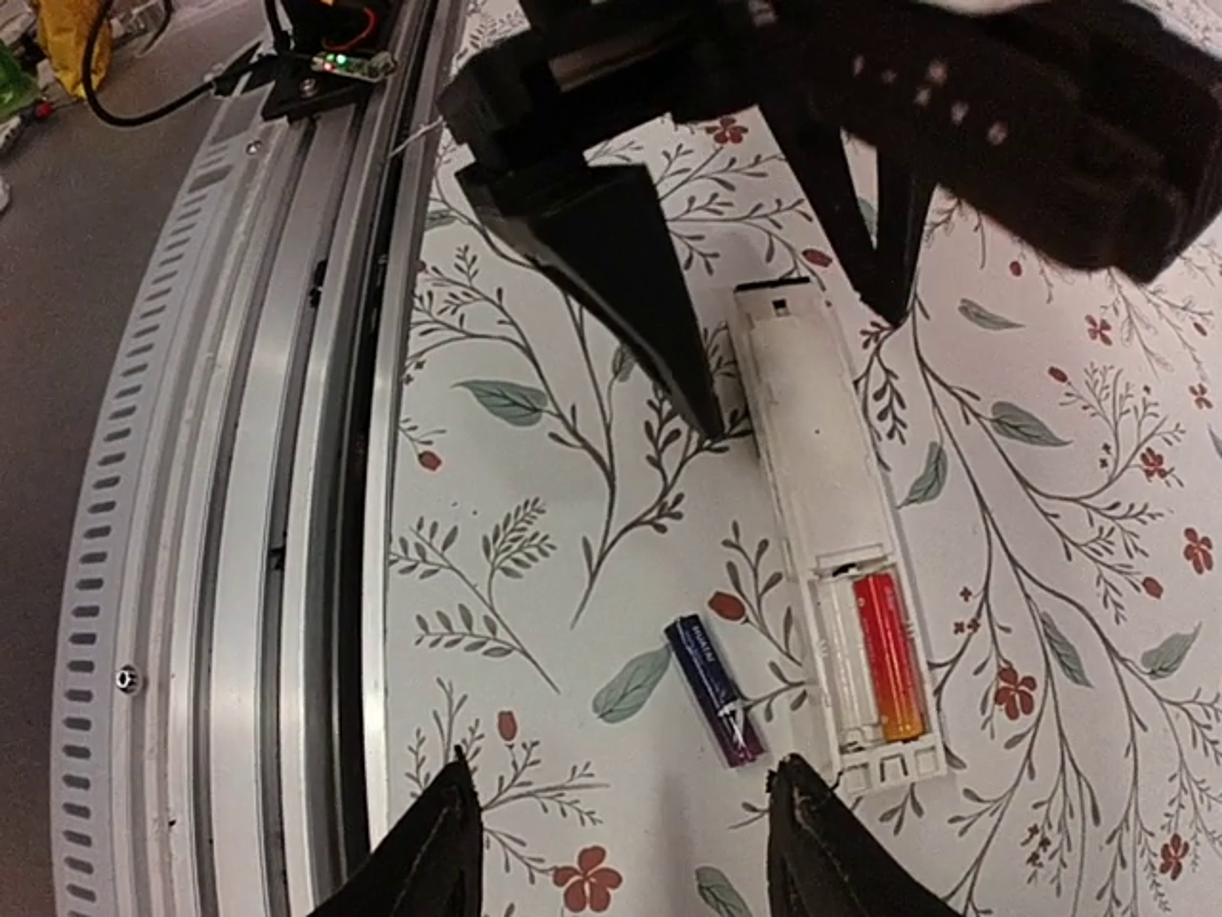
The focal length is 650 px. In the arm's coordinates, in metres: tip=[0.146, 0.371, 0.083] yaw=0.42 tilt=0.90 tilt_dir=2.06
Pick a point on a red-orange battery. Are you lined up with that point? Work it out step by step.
Red-orange battery: at (888, 648)
Where the gripper would land if lowered vertically: (647, 772)
Offset right in the image ≈ 0.062 m
Offset up in the image ≈ 0.027 m
Image right, in the arm's axes = (cos(yaw), sin(yaw)) = (cos(0.42), sin(0.42)) = (0.913, 0.408)
Image up, in the arm's axes = (-sin(yaw), cos(yaw)) = (-0.408, 0.913)
Move = offset right * image right + offset up * image up = 0.062 * (0.913, 0.408) + 0.027 * (-0.408, 0.913) = (0.046, 0.050) m
Target = tip + move = (0.146, 0.371) + (0.046, 0.050) = (0.192, 0.421) m
Distance to move = sqrt(0.046^2 + 0.050^2) = 0.068 m
Lined up (within 0.02 m)? 0.068 >= 0.02, so no
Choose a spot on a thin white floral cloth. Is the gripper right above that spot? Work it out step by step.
Thin white floral cloth: at (1041, 402)
Where the gripper would land if lowered vertically: (647, 772)
Offset right in the image ≈ 0.143 m
Offset up in the image ≈ 0.105 m
Image right, in the arm's axes = (cos(yaw), sin(yaw)) = (cos(0.42), sin(0.42)) = (0.913, 0.408)
Image up, in the arm's axes = (-sin(yaw), cos(yaw)) = (-0.408, 0.913)
Move = offset right * image right + offset up * image up = 0.143 * (0.913, 0.408) + 0.105 * (-0.408, 0.913) = (0.088, 0.154) m
Target = tip + move = (0.146, 0.371) + (0.088, 0.154) = (0.234, 0.525) m
Distance to move = sqrt(0.088^2 + 0.154^2) = 0.177 m
Lined up (within 0.02 m)? 0.177 >= 0.02, so no
